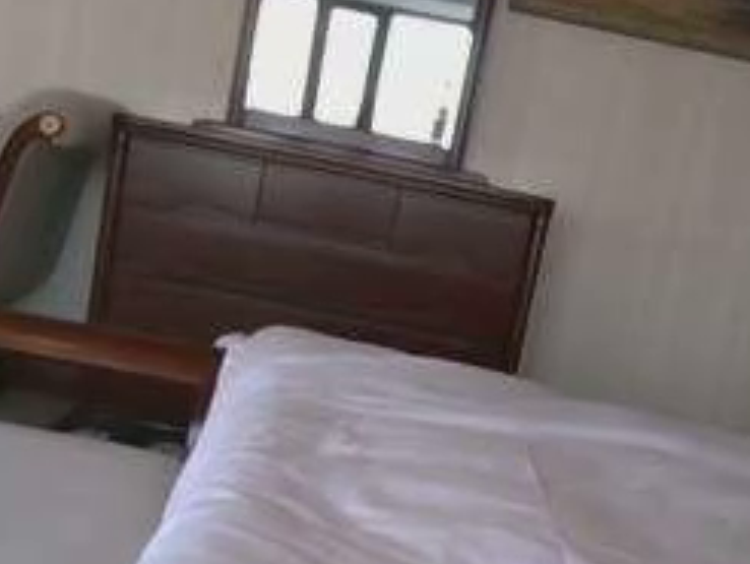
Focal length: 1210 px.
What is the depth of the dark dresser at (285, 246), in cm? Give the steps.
Actual span ≈ 112.0 cm
Edges: (104, 216), (532, 287)
Apparent span = √((532 − 104)² + (287 − 216)²) = 434 px
Distance = focal length × actual span ÷ apparent span = 1210 × 112.0 ÷ 434 = 312.3 cm
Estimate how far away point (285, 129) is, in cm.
348.7
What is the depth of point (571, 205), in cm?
359.3
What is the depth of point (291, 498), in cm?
101.3
